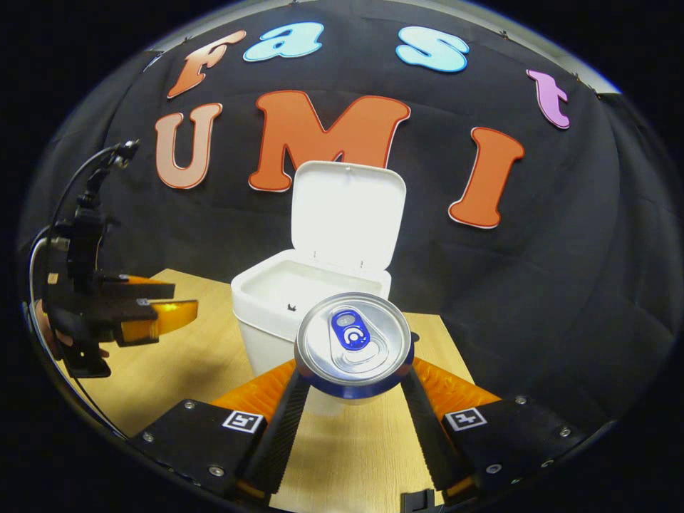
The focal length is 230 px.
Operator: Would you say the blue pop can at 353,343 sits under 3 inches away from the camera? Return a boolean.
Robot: false
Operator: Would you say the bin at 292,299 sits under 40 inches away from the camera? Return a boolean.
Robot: true
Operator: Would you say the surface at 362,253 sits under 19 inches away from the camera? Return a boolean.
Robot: true
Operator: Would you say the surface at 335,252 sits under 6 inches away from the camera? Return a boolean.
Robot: false
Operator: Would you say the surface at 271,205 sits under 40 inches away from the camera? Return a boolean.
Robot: true
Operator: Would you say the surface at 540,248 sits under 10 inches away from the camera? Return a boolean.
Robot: false
